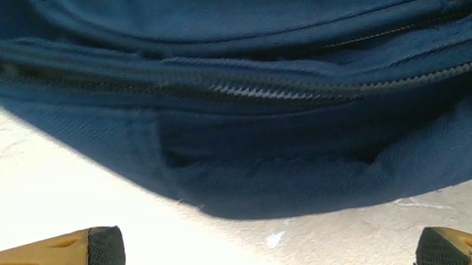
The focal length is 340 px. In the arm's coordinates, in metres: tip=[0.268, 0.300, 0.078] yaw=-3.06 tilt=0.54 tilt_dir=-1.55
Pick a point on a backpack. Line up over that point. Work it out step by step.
Backpack: pixel (158, 46)
Going straight down, the gripper lands at: (269, 213)
Gap right in the picture ≈ -0.048 m
Gap up in the picture ≈ 0.073 m
Picture right, in the arm's axes = (cos(yaw), sin(yaw)) = (cos(-3.06), sin(-3.06)) = (-0.997, -0.082)
Picture up, in the arm's axes = (-sin(yaw), cos(yaw)) = (0.082, -0.997)
Move = gap right × picture right + gap up × picture up = -0.048 × (-0.997, -0.082) + 0.073 × (0.082, -0.997) = (0.054, -0.069) m
Target = tip + move = (0.268, 0.300) + (0.054, -0.069) = (0.322, 0.231) m
Length of the move = √(0.054² + (-0.069)²) = 0.088 m
Lined up before the move (within 0.02 m)? 0.088 ≥ 0.02, so no
